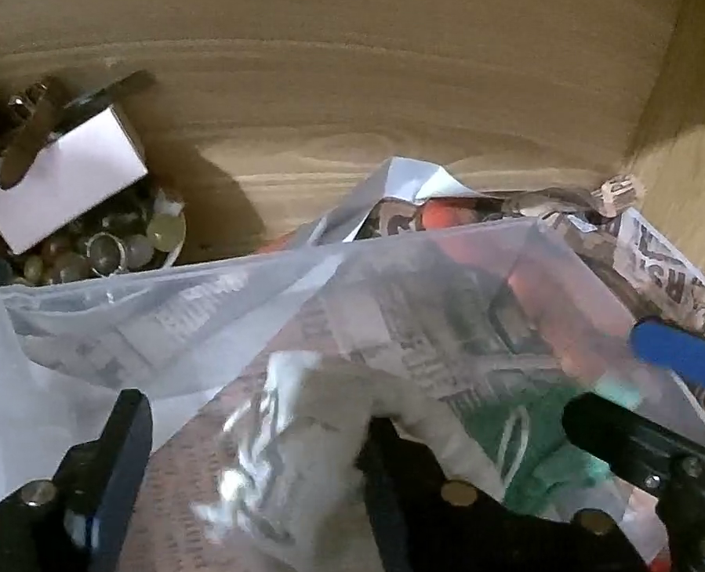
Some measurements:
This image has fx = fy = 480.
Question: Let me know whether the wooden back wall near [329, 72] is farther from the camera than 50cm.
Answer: Nope

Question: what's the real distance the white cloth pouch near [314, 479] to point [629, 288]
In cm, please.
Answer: They're about 33.7cm apart.

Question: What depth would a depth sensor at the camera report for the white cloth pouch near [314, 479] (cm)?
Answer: 11.8cm.

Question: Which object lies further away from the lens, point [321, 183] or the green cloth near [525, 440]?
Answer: Point [321, 183], I'd say.

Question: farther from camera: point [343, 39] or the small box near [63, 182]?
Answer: Point [343, 39] sits farther back.

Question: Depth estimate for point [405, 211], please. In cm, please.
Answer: Approximately 34.3cm.

